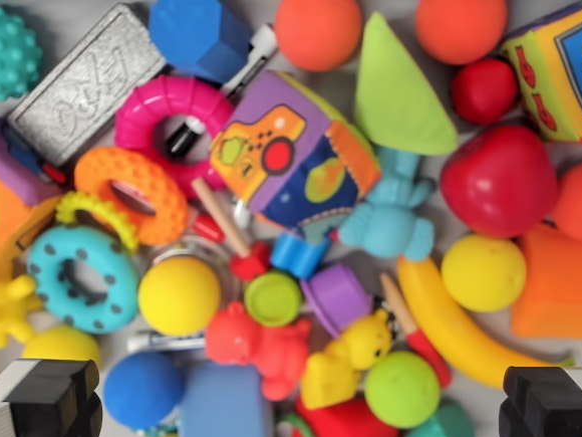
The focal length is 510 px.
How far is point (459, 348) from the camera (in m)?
0.415
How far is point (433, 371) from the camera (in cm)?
43.7
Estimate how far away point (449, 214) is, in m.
0.418
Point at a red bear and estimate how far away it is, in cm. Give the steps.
Pixel: (255, 347)
Opposite edges: (205, 337), (304, 364)
Apparent size = √((304 - 205)² + (364 - 337)²) = 103 px
Physical size ≈ 8.1 cm
Distance from the camera = focal length · physical size / apparent size = 510 · 8.1 / 103 = 40.1 cm
